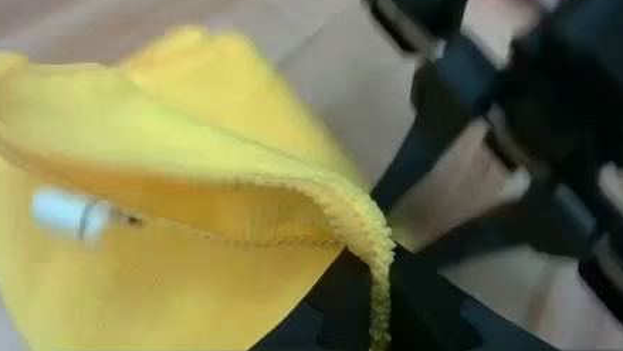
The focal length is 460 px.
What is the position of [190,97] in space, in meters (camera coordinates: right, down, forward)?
(-0.053, -0.034, 0.205)

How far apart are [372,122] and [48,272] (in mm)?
158

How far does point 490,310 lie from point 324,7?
241 mm

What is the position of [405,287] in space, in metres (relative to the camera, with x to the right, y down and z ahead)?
(0.016, 0.020, 0.079)

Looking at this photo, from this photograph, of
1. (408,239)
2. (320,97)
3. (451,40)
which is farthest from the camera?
(320,97)

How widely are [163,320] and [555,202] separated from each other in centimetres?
14.1

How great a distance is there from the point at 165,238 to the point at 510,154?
0.447 ft

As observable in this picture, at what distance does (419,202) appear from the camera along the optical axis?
0.222m

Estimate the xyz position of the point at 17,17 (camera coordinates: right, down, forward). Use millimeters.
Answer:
(-135, -72, 215)

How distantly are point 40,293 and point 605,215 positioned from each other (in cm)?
19.6

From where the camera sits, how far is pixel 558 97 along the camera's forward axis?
15.4 cm

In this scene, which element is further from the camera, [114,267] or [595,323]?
[595,323]

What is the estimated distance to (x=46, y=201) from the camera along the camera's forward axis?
0.161 m

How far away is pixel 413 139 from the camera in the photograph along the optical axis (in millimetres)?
179

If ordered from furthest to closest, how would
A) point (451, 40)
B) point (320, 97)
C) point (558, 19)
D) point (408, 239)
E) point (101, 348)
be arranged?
point (320, 97) > point (408, 239) > point (451, 40) > point (101, 348) > point (558, 19)

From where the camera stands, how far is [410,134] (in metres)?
0.180

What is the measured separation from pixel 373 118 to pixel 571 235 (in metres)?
0.115

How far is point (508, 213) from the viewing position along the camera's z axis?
168 millimetres

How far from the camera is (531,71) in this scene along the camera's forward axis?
15.7 cm

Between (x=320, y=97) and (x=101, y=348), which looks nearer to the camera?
(x=101, y=348)

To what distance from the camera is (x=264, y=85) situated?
0.217m

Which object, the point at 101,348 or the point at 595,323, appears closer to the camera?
the point at 101,348

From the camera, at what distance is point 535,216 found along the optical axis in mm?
160
